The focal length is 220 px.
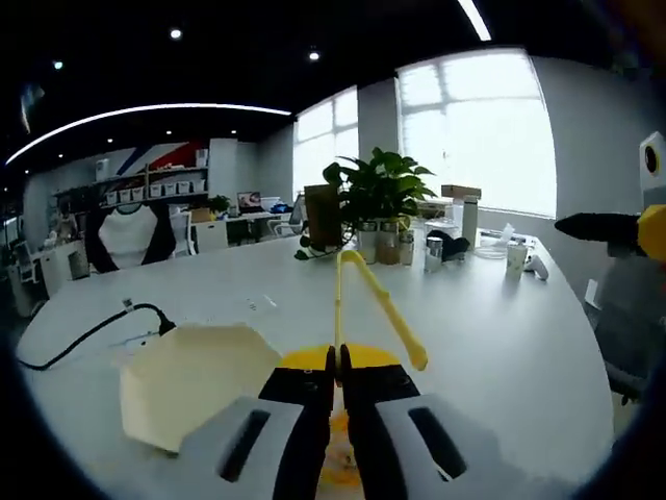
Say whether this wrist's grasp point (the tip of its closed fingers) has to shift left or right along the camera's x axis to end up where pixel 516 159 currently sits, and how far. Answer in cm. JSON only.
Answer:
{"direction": "right", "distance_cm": 104.7}

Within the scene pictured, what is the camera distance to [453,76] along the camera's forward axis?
104.9 cm

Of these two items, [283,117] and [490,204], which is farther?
[283,117]

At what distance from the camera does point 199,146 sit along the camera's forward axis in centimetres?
240.4

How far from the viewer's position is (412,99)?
1.38m

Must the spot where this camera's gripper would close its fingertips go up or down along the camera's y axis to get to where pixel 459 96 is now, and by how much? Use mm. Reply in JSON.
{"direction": "up", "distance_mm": 1099}

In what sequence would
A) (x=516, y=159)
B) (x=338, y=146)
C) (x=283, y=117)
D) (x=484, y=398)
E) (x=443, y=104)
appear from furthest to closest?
1. (x=283, y=117)
2. (x=338, y=146)
3. (x=443, y=104)
4. (x=516, y=159)
5. (x=484, y=398)

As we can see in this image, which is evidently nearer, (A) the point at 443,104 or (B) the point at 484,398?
(B) the point at 484,398

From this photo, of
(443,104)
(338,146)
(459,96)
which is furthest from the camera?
(338,146)

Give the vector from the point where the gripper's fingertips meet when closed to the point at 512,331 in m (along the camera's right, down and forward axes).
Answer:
(0.164, 0.028, 0.020)

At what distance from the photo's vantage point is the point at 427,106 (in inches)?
51.25

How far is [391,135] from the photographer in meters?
1.57

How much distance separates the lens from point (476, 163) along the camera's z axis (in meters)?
1.12

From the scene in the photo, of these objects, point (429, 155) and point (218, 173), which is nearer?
point (429, 155)

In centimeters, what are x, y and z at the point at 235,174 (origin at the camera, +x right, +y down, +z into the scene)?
(-159.2, -112.4, 296.9)

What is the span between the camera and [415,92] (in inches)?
52.72

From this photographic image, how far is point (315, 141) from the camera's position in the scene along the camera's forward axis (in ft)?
7.86

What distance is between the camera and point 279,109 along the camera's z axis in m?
2.48

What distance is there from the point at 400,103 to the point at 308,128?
1.39m

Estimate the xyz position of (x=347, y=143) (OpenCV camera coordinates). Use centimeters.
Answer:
(8.1, -105.7, 204.3)

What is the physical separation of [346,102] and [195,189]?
7.109 feet

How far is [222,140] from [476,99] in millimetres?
3180

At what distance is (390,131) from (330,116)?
94.5 cm

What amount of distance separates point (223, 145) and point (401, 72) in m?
2.61

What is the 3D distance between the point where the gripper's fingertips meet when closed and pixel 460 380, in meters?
0.10

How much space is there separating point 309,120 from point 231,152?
4.340 feet

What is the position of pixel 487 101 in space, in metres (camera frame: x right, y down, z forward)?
(0.960, -0.943, 0.926)
